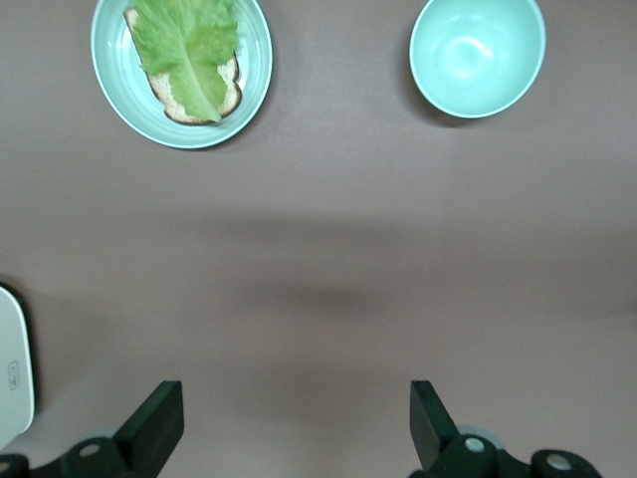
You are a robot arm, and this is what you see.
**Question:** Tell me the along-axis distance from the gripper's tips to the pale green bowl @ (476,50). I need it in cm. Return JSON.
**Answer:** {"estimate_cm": 28.3}

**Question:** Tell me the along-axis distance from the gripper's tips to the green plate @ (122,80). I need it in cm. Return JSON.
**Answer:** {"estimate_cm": 29.3}

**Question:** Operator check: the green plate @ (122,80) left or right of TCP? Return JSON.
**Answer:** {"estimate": "left"}

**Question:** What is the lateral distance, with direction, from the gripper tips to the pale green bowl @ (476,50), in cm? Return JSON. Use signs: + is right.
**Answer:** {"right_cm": 18.1}

